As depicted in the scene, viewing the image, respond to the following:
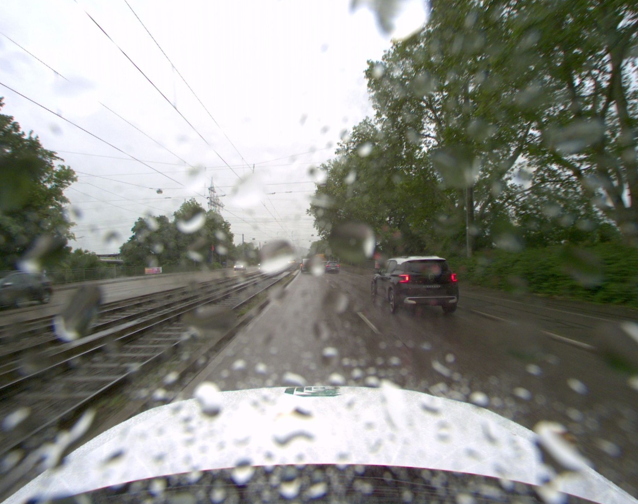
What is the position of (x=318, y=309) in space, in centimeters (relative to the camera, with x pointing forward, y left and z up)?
(1034, 3, -174)

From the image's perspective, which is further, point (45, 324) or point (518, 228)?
point (518, 228)

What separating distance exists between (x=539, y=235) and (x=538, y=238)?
1016 mm

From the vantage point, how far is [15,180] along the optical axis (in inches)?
919

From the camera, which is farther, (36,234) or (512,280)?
(36,234)

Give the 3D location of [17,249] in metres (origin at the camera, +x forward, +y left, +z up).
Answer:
(25.30, 23.32, 0.18)

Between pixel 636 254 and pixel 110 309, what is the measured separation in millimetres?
17228

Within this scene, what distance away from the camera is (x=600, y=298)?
10.1 metres

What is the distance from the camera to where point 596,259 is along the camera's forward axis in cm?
1056

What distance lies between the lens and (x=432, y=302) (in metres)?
8.46

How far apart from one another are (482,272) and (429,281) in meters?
9.39

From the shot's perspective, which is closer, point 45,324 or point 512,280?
point 45,324

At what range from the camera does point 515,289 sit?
1426cm

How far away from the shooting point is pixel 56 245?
1257 inches

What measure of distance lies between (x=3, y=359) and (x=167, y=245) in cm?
6313

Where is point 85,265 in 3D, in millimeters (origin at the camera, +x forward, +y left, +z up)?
(34955, 24801, -1380)

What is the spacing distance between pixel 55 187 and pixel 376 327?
122 feet

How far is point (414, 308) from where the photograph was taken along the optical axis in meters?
8.54

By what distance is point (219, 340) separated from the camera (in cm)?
601

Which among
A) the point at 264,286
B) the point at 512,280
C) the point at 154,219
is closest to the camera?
the point at 512,280

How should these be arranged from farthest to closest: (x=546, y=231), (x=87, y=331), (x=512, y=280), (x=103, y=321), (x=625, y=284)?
(x=546, y=231)
(x=512, y=280)
(x=103, y=321)
(x=625, y=284)
(x=87, y=331)

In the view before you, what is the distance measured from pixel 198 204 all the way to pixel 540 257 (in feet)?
231

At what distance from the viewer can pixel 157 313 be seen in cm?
1053
